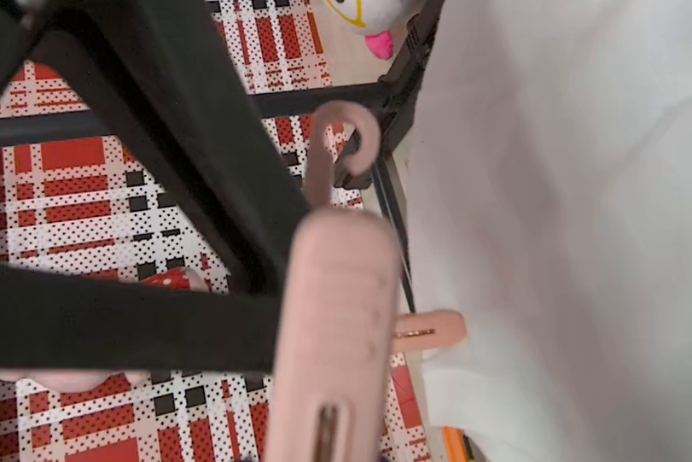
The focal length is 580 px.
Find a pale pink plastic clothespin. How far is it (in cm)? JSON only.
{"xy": [321, 453], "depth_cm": 6.9}
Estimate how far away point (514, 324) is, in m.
0.220
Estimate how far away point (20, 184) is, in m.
0.676
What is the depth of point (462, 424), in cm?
25.0
